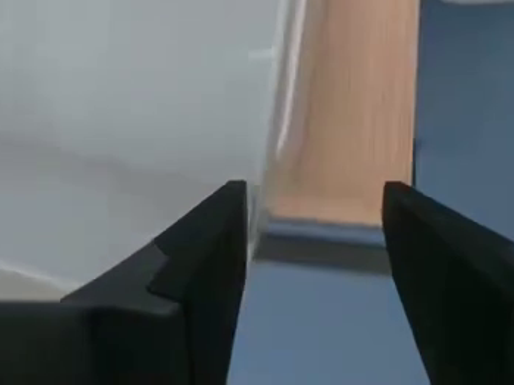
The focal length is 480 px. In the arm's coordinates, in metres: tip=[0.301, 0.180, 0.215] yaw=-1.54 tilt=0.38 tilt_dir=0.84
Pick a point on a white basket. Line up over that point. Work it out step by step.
White basket: at (96, 47)
Where the gripper would land: (355, 163)
Error right in the image: about -0.113 m
Error up in the image: about 0.044 m
Image right, in the arm's axes = (cos(yaw), sin(yaw)) = (cos(-1.54), sin(-1.54)) = (0.031, -1.000)
Image up, in the arm's axes = (-sin(yaw), cos(yaw)) = (1.000, 0.031)
Move = error right * image right + error up * image up = -0.113 * (0.031, -1.000) + 0.044 * (1.000, 0.031) = (0.040, 0.114) m
Goal = tip + move = (0.301, 0.180) + (0.040, 0.114) = (0.341, 0.294) m
Length of the move = sqrt(0.040^2 + 0.114^2) = 0.121 m
Lined up to begin with (within 0.02 m)? 0.121 >= 0.02, so no
